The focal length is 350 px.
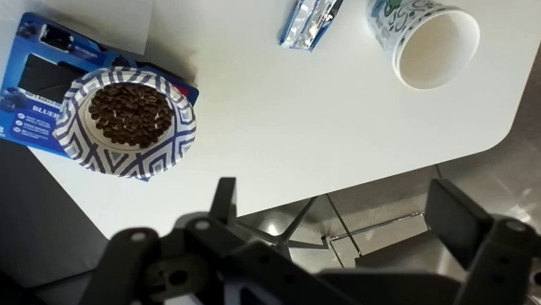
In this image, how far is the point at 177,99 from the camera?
39.6 cm

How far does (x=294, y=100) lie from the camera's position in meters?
0.523

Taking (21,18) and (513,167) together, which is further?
(513,167)

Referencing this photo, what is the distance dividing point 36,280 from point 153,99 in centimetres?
106.6

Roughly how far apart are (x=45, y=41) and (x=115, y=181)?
0.822 feet

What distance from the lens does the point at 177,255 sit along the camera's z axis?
0.363ft

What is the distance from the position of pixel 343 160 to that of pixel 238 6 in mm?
322

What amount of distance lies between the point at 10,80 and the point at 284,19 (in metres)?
0.320

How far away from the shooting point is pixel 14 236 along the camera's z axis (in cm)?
100.2

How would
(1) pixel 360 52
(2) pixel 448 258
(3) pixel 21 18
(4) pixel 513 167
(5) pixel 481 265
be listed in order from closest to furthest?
(5) pixel 481 265 → (3) pixel 21 18 → (1) pixel 360 52 → (2) pixel 448 258 → (4) pixel 513 167

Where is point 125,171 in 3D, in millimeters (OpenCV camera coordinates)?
(-185, 24, 450)

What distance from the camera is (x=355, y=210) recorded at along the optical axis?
6.440 ft

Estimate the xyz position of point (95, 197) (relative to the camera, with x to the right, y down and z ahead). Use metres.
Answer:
(-0.287, 0.073, 0.577)

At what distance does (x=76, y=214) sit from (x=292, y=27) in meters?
0.871

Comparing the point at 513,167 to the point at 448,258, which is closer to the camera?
the point at 448,258

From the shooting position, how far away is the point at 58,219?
99.5 centimetres

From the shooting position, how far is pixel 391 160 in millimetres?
646

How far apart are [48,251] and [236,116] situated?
0.905 meters

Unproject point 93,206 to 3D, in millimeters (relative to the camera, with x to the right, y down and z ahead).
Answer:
(-296, 91, 589)

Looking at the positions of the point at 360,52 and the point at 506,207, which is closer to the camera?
the point at 360,52

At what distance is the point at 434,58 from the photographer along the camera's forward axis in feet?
1.292

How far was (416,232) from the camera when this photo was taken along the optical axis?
219.9 cm

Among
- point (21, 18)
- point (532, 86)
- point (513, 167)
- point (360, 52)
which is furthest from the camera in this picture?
point (513, 167)
